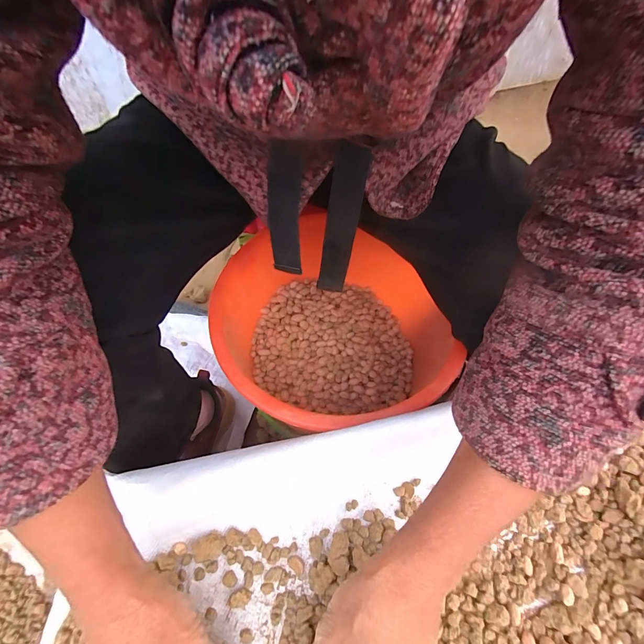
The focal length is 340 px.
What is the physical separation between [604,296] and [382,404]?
36.2 centimetres

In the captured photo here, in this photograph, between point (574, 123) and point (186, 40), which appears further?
point (574, 123)

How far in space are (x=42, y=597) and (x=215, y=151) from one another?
607 millimetres

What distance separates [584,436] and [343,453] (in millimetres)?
194

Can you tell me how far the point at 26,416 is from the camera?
0.156m

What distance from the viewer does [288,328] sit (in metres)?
0.495

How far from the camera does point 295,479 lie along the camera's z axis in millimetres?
295

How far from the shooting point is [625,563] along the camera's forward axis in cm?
27.8

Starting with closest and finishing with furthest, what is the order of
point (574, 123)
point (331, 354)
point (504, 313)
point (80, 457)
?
1. point (574, 123)
2. point (80, 457)
3. point (504, 313)
4. point (331, 354)

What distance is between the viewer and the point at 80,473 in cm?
17.7

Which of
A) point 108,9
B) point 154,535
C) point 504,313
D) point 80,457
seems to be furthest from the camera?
point 154,535

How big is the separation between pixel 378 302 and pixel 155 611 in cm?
46.0

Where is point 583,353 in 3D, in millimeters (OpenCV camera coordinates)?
(128, 16, 166)

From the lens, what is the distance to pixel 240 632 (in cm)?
25.9

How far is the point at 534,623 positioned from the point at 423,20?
1.271ft

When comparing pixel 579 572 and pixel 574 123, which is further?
pixel 579 572

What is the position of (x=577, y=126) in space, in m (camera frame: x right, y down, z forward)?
(0.117, -0.089, 0.155)

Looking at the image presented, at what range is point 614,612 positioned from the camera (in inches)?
10.38

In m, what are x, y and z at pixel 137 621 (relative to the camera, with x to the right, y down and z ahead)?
(-0.103, 0.167, 0.189)

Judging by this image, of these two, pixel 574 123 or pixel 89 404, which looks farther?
pixel 89 404

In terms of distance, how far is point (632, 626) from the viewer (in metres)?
0.257

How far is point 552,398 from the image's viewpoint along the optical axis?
0.171 meters

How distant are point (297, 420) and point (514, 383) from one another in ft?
0.664
